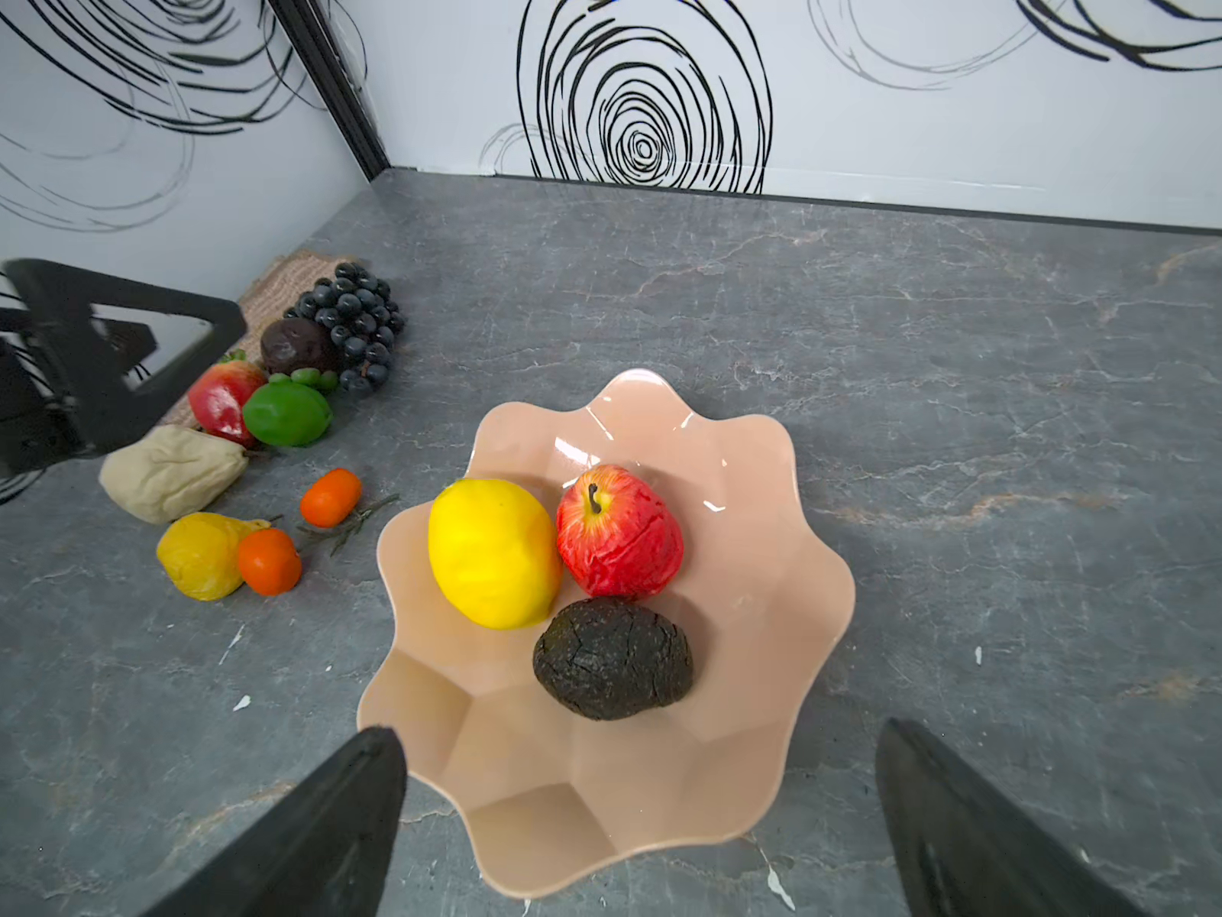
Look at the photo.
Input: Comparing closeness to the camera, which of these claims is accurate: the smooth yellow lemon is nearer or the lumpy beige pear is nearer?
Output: the smooth yellow lemon is nearer
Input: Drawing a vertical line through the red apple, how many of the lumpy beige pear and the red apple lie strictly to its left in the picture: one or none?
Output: one
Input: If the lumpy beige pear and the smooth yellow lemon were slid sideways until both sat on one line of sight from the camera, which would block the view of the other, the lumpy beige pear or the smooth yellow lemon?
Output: the smooth yellow lemon
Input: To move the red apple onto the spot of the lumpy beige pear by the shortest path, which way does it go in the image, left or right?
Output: left
